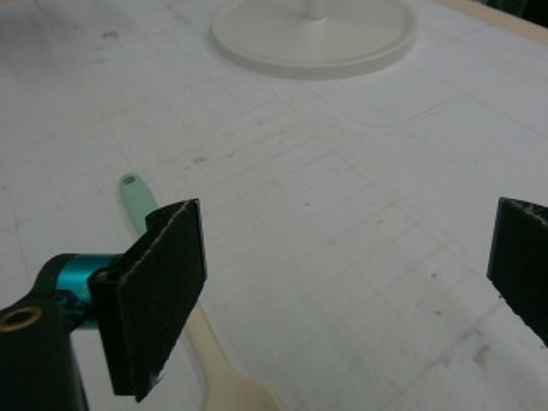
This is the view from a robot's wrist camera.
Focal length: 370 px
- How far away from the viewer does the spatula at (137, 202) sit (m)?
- 0.232 m from the camera.
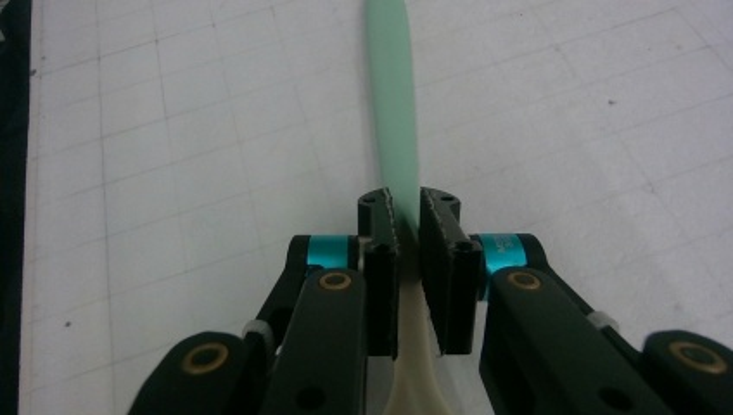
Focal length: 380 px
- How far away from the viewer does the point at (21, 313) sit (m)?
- 0.110 m from the camera.
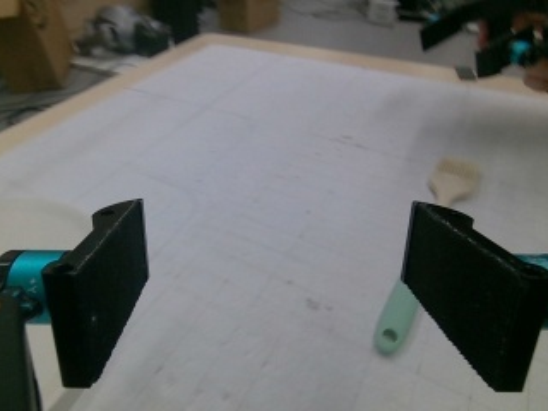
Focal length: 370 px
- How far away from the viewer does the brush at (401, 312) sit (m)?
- 0.223 m from the camera.
